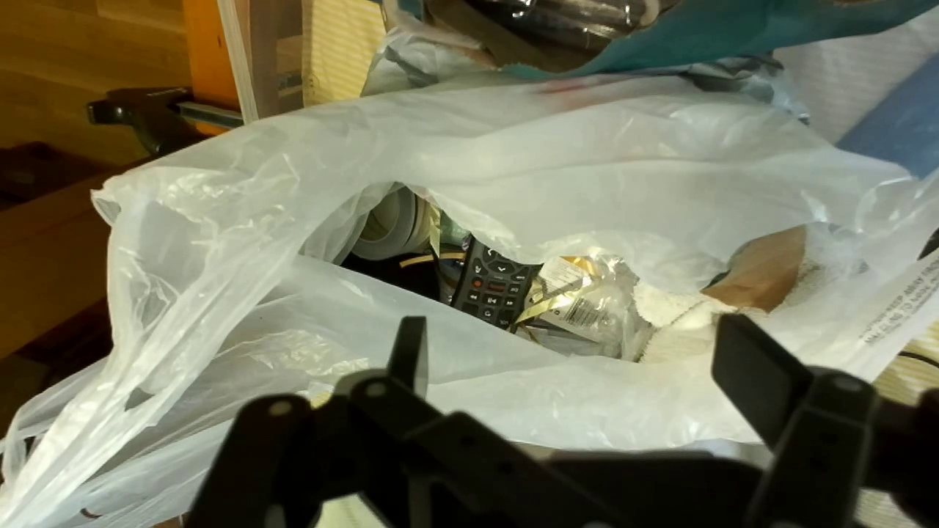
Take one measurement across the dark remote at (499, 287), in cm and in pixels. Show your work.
Real size ≈ 4.6 cm
Edge pixels: (462, 273), (524, 298)
Apparent size = √((524 − 462)² + (298 − 273)²) = 67 px
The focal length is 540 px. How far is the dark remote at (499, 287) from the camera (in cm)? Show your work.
Distance from the camera = focal length × real size / apparent size = 540 × 4.6 / 67 = 37.1 cm
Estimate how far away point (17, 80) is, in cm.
174.2
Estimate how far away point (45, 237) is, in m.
0.38
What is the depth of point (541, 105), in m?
0.22
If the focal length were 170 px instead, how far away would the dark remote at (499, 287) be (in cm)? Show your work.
Distance from the camera = focal length × real size / apparent size = 170 × 4.6 / 67 = 11.7 cm
